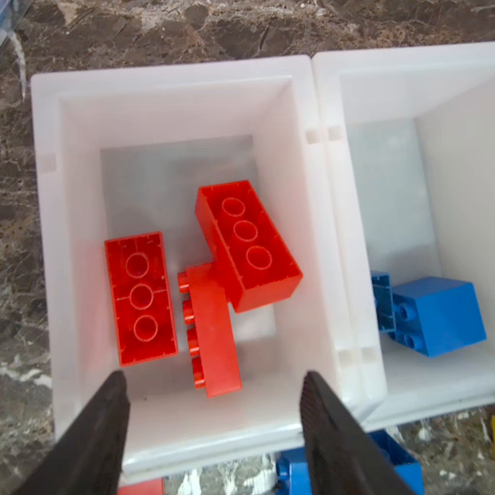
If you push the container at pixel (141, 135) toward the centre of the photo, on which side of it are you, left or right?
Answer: left
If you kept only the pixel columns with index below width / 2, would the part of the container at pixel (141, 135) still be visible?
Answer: yes
